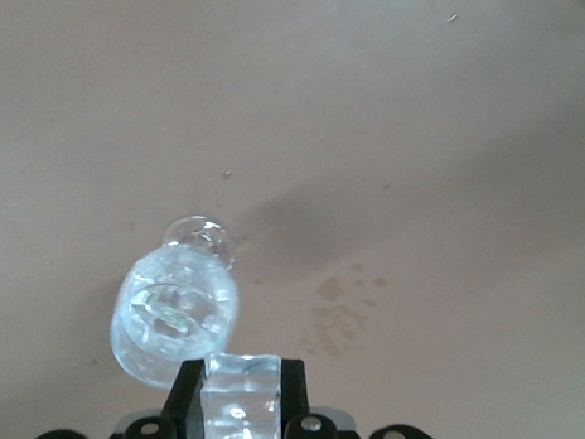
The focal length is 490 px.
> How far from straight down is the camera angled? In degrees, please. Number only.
11
